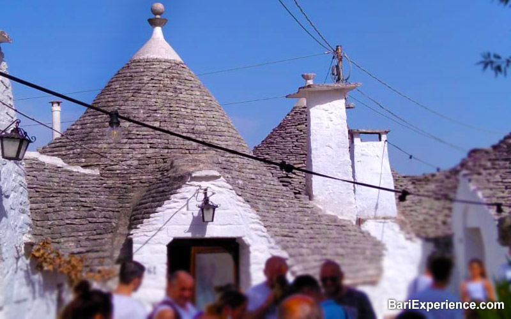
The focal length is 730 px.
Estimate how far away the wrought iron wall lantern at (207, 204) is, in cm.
810.9
